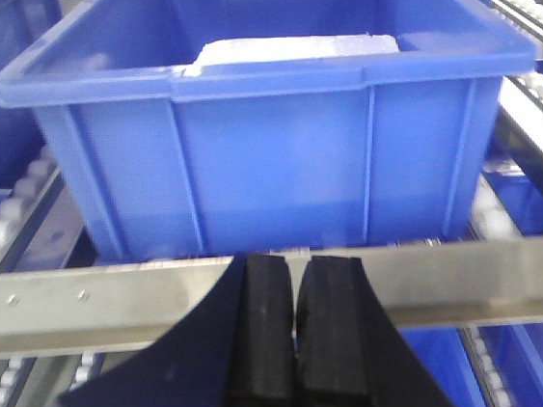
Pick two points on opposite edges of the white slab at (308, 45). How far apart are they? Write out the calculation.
True size ≈ 24.8 cm
Edge pixels: (201, 53), (395, 40)
Size in the image = sqrt((395 - 201)^2 + (53 - 40)^2) = 194 px
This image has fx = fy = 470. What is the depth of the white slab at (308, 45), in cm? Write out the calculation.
Distance = focal length * true size / size in the image = 470 * 24.8 / 194 = 60.1 cm
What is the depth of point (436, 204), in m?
0.392
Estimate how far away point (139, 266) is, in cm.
39.0
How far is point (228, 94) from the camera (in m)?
0.312
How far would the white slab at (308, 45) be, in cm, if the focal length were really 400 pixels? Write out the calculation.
Distance = focal length * true size / size in the image = 400 * 24.8 / 194 = 51.1 cm
